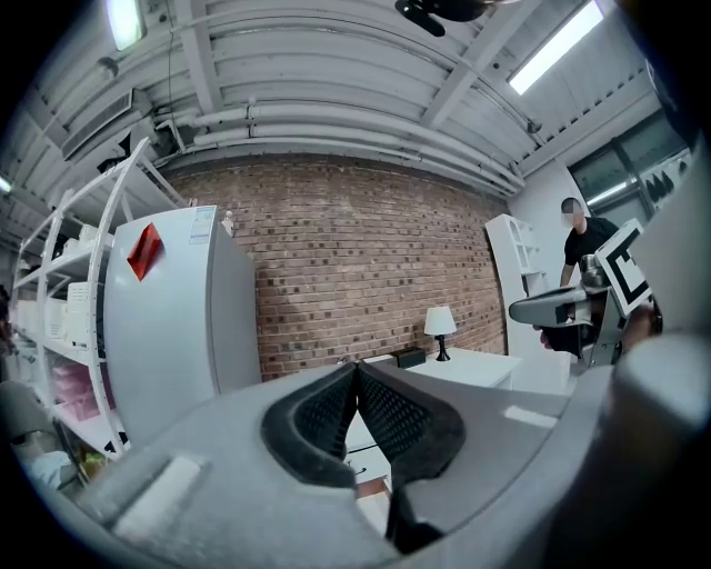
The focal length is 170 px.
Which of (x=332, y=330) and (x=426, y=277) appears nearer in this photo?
(x=332, y=330)

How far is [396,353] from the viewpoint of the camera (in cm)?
102.3

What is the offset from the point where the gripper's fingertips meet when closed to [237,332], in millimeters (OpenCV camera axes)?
(-505, 159, 493)

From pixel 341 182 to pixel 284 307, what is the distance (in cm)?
104.8

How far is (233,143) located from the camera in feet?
3.00

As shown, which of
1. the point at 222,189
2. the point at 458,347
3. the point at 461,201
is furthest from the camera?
the point at 461,201

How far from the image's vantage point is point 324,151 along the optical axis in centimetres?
126.4

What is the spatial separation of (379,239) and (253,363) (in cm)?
112.6

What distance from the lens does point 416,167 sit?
152.5 cm

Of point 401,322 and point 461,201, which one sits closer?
point 401,322

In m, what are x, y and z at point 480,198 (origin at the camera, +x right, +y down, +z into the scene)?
(1.636, -1.104, 1.777)

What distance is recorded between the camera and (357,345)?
3.432 ft

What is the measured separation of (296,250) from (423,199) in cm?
125.1

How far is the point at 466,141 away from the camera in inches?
48.82

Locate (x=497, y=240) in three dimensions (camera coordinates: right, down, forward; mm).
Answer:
(1560, -461, 1510)

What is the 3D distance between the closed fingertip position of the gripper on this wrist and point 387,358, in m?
0.97

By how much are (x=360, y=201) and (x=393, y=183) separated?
1.403 ft

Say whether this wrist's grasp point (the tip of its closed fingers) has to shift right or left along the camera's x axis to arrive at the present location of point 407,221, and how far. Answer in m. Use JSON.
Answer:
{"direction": "right", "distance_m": 0.420}

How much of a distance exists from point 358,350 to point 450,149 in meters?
2.07

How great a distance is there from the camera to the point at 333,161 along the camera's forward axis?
1.27 meters

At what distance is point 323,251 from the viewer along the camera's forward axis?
1104 mm

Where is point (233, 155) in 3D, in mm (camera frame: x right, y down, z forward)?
(-1066, -1113, 1063)

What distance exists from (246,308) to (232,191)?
3.120 feet

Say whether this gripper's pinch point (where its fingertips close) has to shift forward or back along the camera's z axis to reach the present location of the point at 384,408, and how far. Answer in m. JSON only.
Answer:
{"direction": "back", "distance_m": 0.037}

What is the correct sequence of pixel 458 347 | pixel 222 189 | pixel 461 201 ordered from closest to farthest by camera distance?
1. pixel 222 189
2. pixel 458 347
3. pixel 461 201

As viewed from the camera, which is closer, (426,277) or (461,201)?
(426,277)

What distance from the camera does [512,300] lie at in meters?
1.37
